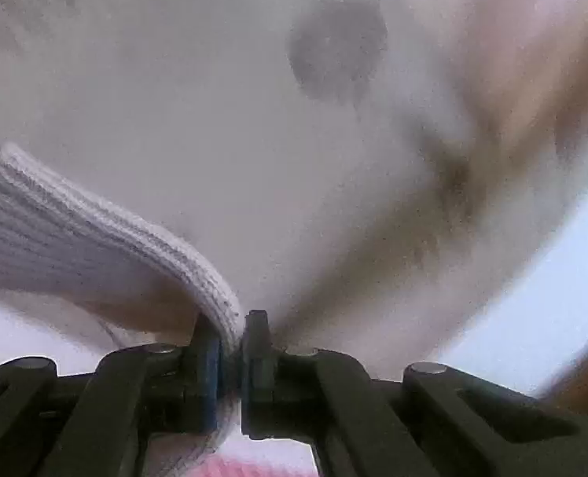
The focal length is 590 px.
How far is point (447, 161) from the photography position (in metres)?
0.488

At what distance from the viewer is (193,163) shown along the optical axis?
0.408 m

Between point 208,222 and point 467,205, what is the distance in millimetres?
222

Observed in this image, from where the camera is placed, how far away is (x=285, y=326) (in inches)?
21.49

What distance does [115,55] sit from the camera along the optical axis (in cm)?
33.5

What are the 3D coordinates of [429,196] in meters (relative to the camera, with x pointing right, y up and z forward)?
(0.119, 0.036, 0.505)

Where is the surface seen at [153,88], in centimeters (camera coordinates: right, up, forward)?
(-8.9, 9.5, 36.1)

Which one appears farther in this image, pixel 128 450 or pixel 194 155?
pixel 194 155

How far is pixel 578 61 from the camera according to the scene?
1.465 ft

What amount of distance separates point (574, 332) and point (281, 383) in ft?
2.656

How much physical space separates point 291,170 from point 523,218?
216 mm

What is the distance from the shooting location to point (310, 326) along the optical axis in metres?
0.554

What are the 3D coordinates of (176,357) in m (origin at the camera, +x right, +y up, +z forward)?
(-0.021, -0.022, 0.105)

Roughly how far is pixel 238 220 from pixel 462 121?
20.0cm

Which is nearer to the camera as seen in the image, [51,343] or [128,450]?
[128,450]

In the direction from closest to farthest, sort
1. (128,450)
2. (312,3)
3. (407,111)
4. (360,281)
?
(128,450)
(312,3)
(407,111)
(360,281)

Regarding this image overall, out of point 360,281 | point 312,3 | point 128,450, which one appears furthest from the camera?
point 360,281

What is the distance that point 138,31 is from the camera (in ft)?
1.086

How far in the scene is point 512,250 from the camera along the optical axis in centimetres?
53.7

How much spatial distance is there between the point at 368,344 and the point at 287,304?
8.3 centimetres

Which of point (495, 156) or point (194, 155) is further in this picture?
point (495, 156)

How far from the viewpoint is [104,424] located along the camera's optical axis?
0.075 meters

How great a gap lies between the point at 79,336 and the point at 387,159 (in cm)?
31.1
